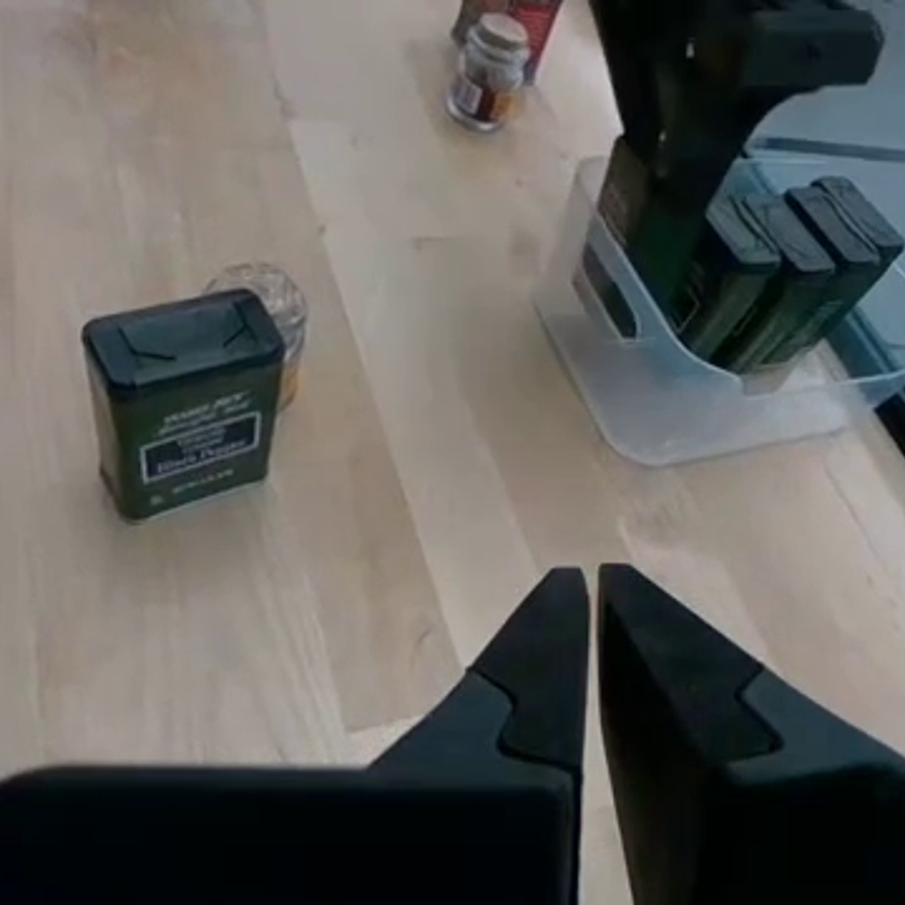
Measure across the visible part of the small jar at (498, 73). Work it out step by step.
Actual size ≈ 4.3 cm
Opposite edges: (458, 61), (525, 82)
Size in the image = √((525 - 458)² + (82 - 61)²) = 70 px
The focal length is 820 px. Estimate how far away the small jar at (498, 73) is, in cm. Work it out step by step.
Distance from the camera = focal length × actual size / size in the image = 820 × 4.3 / 70 = 50.4 cm
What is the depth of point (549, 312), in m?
0.436
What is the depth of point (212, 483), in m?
0.310
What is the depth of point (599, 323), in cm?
39.3
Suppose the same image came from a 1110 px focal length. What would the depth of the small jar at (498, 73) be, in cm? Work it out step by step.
Distance from the camera = focal length × actual size / size in the image = 1110 × 4.3 / 70 = 68.2 cm
